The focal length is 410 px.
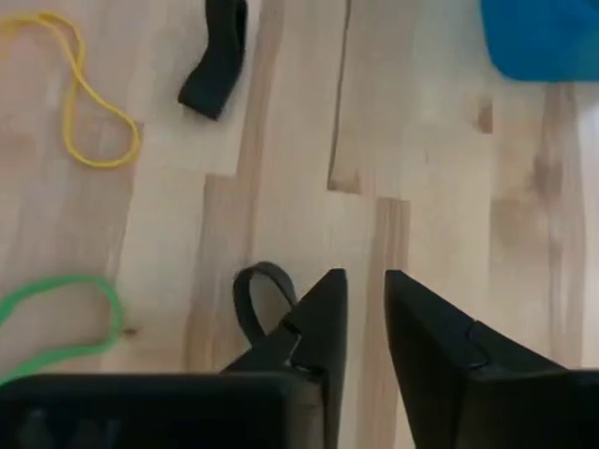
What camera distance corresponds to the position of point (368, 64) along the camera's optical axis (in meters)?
0.210

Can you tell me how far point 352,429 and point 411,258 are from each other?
3.32 inches

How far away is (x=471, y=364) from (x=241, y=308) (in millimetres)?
137

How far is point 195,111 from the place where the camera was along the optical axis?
0.196 metres

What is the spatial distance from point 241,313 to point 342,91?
12.0 centimetres

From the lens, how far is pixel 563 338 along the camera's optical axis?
201mm

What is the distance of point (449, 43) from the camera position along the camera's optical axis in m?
0.217

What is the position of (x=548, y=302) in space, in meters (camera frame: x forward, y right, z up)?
(0.203, 0.131, -0.041)

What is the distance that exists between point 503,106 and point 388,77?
68mm

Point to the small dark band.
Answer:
[255,299]

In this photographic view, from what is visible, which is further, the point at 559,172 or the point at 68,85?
the point at 559,172

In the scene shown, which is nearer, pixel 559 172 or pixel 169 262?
pixel 169 262

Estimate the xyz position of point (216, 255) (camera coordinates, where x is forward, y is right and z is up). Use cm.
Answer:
(18.9, -3.7, -1.4)

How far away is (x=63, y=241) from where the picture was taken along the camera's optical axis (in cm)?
18.3

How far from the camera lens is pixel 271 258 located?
19.1cm

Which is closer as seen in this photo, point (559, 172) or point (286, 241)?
point (286, 241)

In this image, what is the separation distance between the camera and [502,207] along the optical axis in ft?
0.680

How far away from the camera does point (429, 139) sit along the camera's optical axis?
0.682 ft
